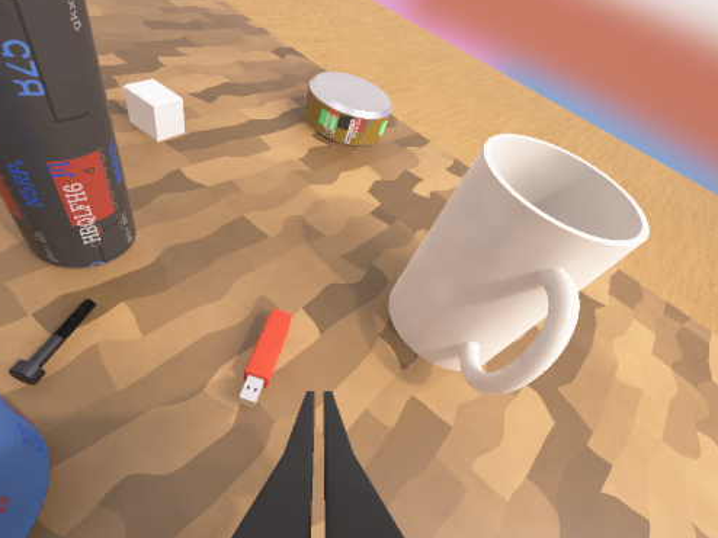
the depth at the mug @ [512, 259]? 158 millimeters.
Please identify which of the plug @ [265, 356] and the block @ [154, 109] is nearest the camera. The plug.
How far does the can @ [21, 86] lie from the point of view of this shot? 115 millimeters.
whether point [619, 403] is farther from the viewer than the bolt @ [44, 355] Yes.
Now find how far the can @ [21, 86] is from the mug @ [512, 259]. 193 millimeters.
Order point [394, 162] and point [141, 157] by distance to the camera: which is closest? Point [141, 157].
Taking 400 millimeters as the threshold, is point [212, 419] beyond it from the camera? No.
